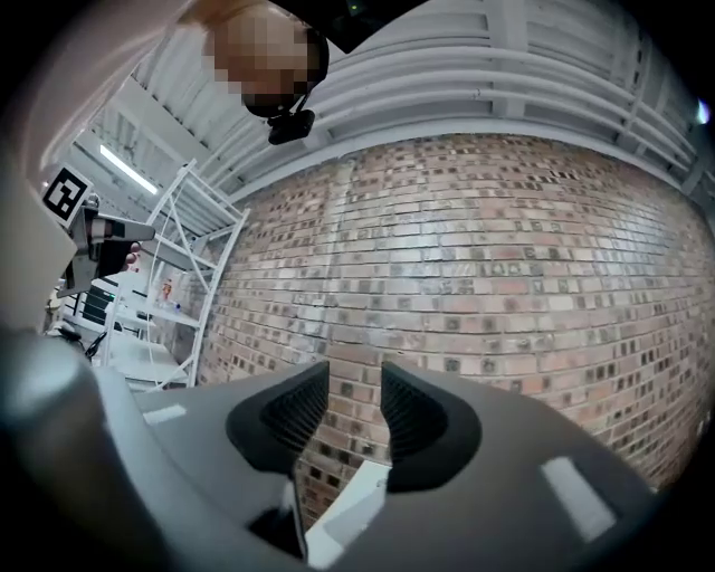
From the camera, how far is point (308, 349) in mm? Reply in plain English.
Point (308, 349) sits 607 mm from the camera.
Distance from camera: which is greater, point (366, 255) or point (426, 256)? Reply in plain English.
Checking point (366, 255) against point (426, 256), the farther from the camera turns out to be point (366, 255).
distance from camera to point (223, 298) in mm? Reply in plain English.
Point (223, 298) is at a depth of 961 mm.
